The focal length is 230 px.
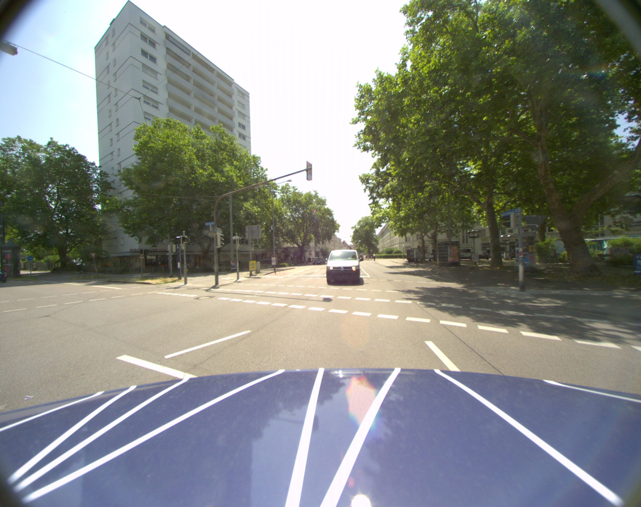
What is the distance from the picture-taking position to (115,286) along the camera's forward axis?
53.9ft

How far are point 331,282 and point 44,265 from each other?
70168 mm

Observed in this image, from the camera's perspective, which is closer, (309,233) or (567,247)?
(567,247)

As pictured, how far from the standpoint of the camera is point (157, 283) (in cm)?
1605

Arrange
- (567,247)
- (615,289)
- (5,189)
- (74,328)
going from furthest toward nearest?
1. (5,189)
2. (567,247)
3. (615,289)
4. (74,328)

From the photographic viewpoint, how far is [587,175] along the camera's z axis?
16191mm

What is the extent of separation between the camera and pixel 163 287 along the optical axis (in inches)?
588

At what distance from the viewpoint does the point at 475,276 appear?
15.0 m

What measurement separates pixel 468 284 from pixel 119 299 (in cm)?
1750

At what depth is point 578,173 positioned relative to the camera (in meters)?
19.1

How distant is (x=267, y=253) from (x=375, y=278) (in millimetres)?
57641

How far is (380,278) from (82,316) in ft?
48.3

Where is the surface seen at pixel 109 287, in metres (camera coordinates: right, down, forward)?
(-14.67, 2.19, 15.53)

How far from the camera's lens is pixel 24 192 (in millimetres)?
32848

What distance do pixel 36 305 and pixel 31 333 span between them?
20.3 feet

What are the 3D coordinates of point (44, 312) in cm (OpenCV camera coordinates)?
(-993, 202, 805)

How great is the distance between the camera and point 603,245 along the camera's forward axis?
73.6 feet

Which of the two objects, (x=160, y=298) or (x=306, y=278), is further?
(x=306, y=278)

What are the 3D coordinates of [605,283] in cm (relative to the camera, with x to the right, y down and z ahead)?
(1315, 126, 1044)

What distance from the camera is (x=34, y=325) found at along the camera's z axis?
630 cm

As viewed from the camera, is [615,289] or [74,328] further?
[615,289]

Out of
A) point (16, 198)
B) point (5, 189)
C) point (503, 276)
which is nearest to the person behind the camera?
point (503, 276)

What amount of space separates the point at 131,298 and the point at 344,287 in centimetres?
1037
